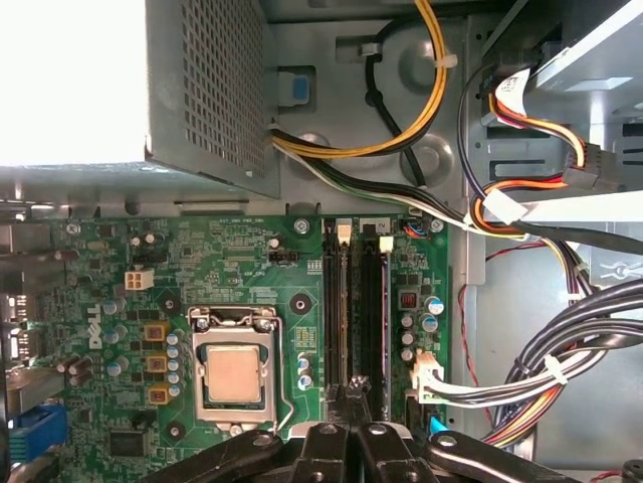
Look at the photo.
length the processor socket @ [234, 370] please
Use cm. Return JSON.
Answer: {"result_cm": 6.7}
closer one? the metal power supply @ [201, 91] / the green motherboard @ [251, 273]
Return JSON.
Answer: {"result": "metal power supply"}
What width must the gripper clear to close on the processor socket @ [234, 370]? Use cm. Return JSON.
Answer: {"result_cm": 4.7}
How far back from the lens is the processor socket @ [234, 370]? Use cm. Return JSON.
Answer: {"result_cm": 22.0}
